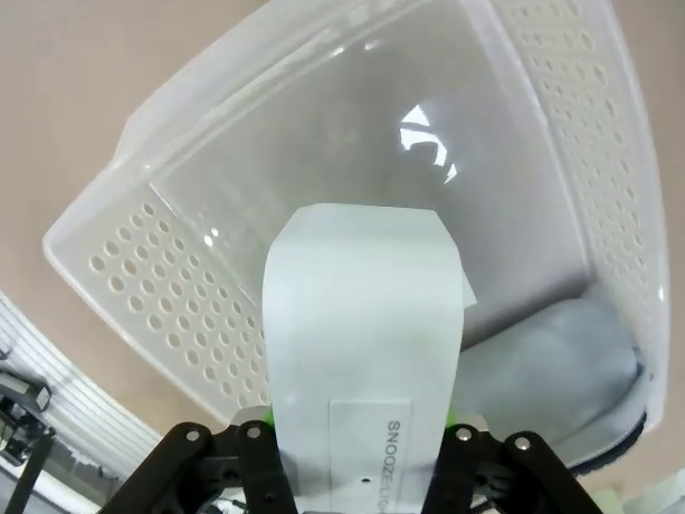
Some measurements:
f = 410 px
How long would a straight line from the grey pouch at [551, 367] to the box at [350, 142] be?
1: 93.2 cm
2: 51.6 cm
3: 28.6 cm
4: 15.8 cm
4: 15.8 cm
So which is further, the box at [350, 142] or the spot at [316, 260]?
1: the spot at [316, 260]
2: the box at [350, 142]
2: the box at [350, 142]
How far off is the spot at [449, 167] from the spot at [426, 129], in centimeters?
2.2 cm
Depth to the grey pouch at [551, 367], please.
1: 5.7 cm
2: 19.6 cm
3: 10.6 cm
2: 19.6 cm
Quick sanity check: the spot at [202, 25] more than 7 cm out from the camera?
1: Yes
2: No
1: Yes
How much more remote from the camera is the spot at [614, 294] than the spot at [267, 30]?
1: 3.3 cm
2: 1.6 cm
1: 3.3 cm
